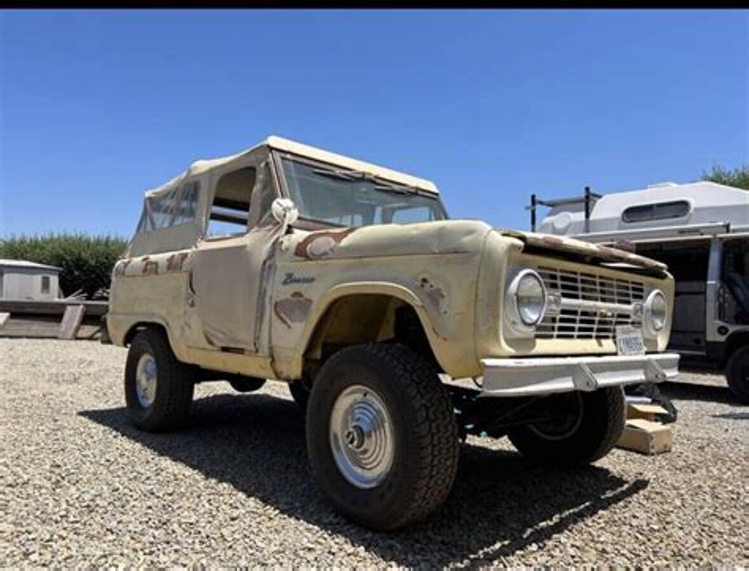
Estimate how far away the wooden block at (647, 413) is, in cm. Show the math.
Endpoints: (627, 411), (667, 413)
True size ≈ 35.5 cm
Size in the image = √((667 - 627)² + (413 - 411)²) = 40 px
Focal length ≈ 620 px
Distance = focal length × true size / size in the image = 620 × 35.5 / 40 = 550.2 cm
